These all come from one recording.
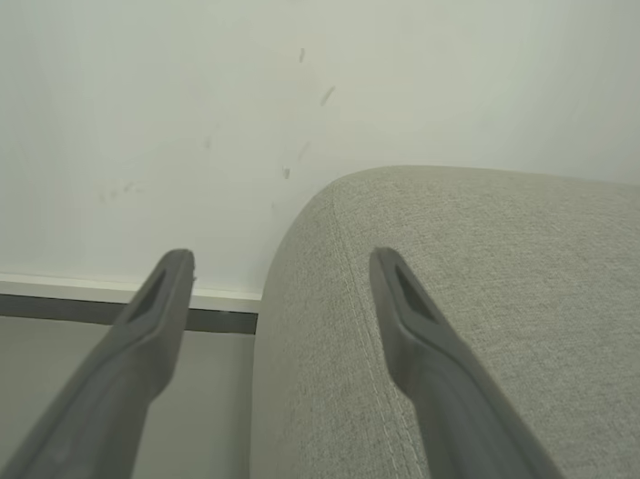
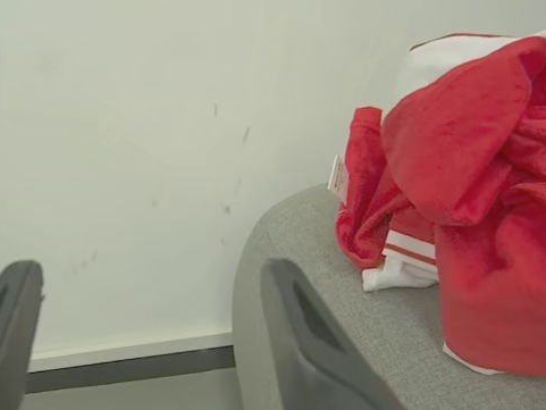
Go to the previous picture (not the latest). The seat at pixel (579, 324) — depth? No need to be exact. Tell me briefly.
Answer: Depth: 0.19 metres.
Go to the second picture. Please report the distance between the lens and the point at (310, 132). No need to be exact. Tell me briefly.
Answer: It's roughly 0.67 metres from the lens.
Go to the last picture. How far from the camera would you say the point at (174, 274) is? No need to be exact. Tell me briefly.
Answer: Close to 0.71 metres.
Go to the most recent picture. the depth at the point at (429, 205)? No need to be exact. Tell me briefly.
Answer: Its depth is about 0.30 metres.
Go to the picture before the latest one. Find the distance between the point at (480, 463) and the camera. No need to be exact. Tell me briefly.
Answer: Looks like 0.06 metres.
